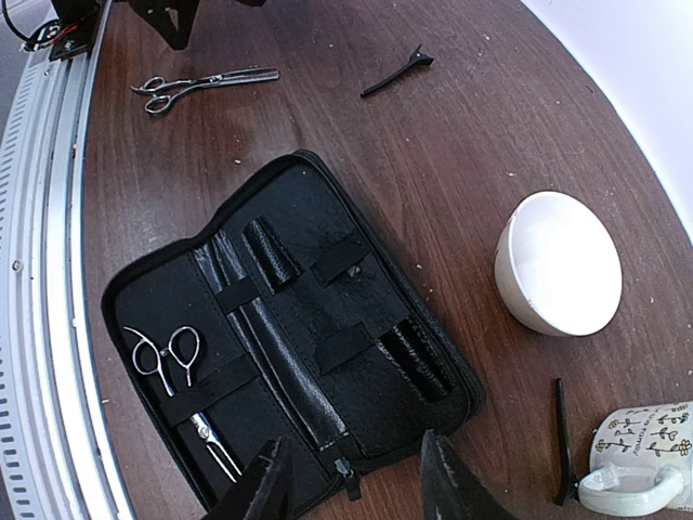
Without any mirroring error, which side of the gripper does the mug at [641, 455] show up on in the camera image, left or right?
(a) right
(b) left
(a) right
Sorting by position in the frame with the lowest in the image listed first, which of the thin black clip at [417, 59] or the mug comes first?
(a) the mug
(b) the thin black clip
(a) the mug
Would the thin black clip have to move leftward in the image to sit directly above or below the mug?
(a) no
(b) yes
(a) no
A laser rangefinder at the camera fires one pulse that strikes both the thin black clip and the mug. Does the reflection off the thin black clip come back earlier?
(a) no
(b) yes
(a) no
Would a leftward sideways sweep of the gripper, in the camera's view, be the direction that could clip the thin black clip?
(a) yes
(b) no
(b) no
